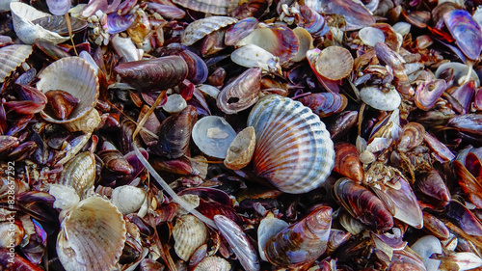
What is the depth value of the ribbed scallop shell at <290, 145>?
~16.9 centimetres

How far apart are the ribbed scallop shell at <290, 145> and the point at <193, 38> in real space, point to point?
~5.3 centimetres

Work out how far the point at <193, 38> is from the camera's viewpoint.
~18.8 centimetres

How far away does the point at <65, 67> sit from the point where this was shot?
~17.0 centimetres

